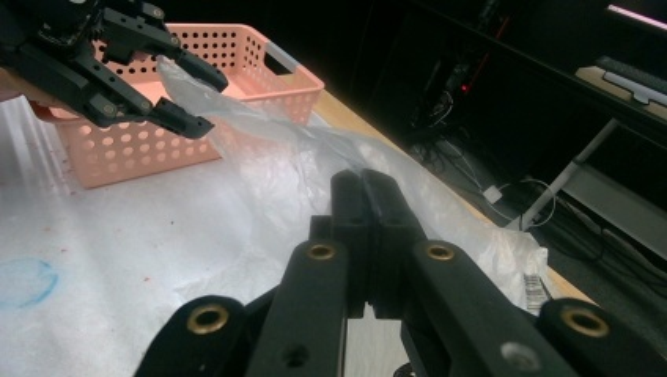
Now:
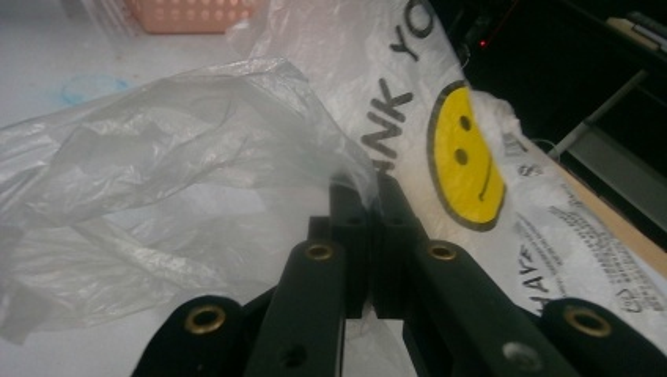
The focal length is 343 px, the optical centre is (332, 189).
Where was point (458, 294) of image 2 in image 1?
on the gripper
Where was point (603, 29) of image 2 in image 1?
[572, 83]
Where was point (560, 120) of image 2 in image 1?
[550, 159]
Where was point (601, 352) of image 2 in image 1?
on the gripper
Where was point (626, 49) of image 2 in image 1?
[599, 102]
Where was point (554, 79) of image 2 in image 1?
[538, 119]
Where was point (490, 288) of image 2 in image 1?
on the gripper
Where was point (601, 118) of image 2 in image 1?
[590, 156]
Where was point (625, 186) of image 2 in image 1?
[627, 222]
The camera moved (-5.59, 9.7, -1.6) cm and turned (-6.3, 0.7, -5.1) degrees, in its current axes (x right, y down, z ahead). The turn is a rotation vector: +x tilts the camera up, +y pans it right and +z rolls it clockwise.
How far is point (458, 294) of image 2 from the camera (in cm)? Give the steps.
In image 1: it moves with the camera, so can't triangulate
Estimated depth ≈ 6.0 cm
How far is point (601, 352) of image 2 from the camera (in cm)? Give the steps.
In image 1: it moves with the camera, so can't triangulate
Estimated depth ≈ 5.1 cm
